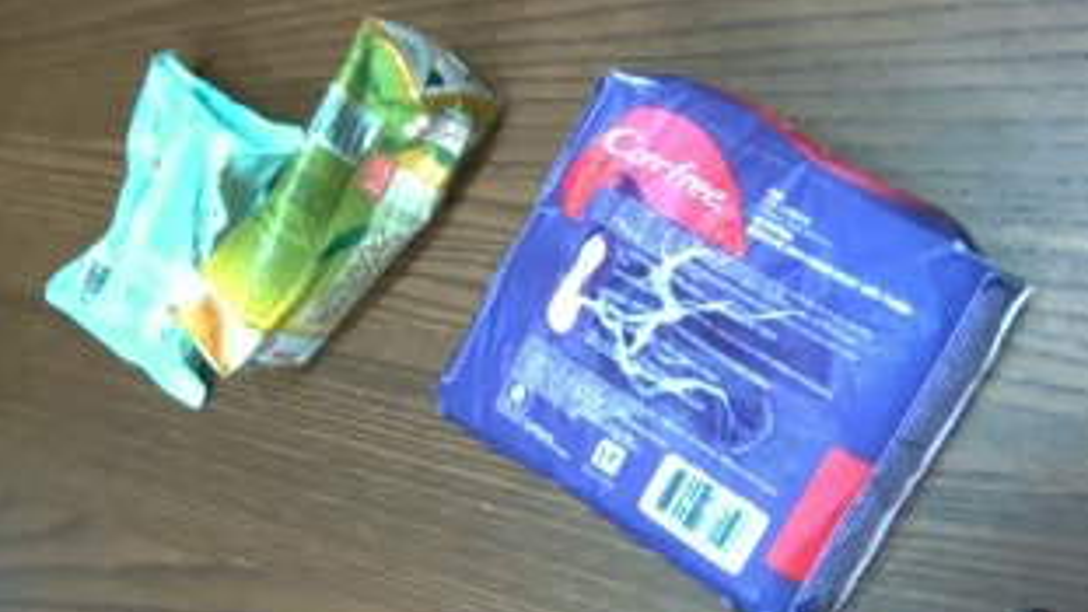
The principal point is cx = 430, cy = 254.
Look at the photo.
> How is the barcode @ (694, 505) positioned relative to the camera? Give its x, y, z in m, where the axes are x forward, y right, z down.
(0.314, 0.073, 0.070)
> Find the purple packet in the camera frame (x forward, y right, z down) and report its coordinates in m.
(0.313, 0.087, 0.017)
